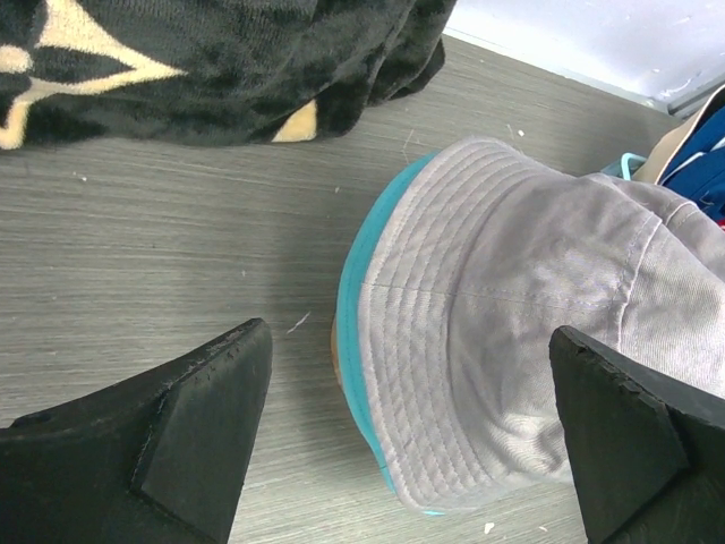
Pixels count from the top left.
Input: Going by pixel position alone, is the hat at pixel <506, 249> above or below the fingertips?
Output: above
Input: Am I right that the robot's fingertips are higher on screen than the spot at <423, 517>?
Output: yes
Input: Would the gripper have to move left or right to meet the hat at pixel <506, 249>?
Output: right
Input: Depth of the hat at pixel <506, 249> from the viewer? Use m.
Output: roughly 0.23 m
